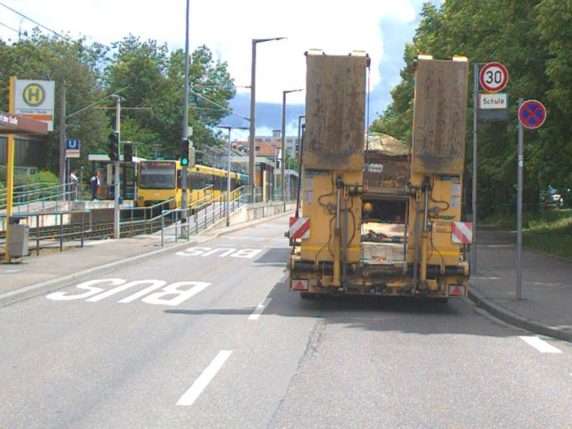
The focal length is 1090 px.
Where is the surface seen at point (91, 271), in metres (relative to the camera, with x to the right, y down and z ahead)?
(-3.47, 0.97, 19.89)

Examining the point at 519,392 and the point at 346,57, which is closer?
the point at 519,392

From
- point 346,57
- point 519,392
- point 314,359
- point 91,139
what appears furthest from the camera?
point 91,139

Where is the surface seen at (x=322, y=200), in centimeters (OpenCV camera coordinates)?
(49, -18, 1439)

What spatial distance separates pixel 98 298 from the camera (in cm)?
1615

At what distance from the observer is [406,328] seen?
13.5 metres

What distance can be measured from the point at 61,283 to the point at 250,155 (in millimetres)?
42546

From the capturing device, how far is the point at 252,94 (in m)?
59.7

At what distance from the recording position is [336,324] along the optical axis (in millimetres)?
13775

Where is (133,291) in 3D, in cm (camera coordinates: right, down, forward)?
(-241, 116, 1762)

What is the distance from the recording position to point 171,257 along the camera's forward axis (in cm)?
2652

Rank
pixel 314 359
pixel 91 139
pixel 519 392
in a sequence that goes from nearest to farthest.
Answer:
pixel 519 392 < pixel 314 359 < pixel 91 139

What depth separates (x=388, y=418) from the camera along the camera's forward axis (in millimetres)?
7772

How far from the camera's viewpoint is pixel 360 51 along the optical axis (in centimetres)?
1412

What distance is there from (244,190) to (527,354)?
1744 inches

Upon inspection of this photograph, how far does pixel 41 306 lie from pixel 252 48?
45669 mm

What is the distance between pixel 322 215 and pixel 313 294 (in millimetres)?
1033

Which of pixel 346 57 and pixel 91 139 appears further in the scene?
pixel 91 139

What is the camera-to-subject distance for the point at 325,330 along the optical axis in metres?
13.5

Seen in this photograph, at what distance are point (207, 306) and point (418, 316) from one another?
119 inches

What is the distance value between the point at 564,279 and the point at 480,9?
17.3 metres

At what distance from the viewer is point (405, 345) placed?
39.1 ft
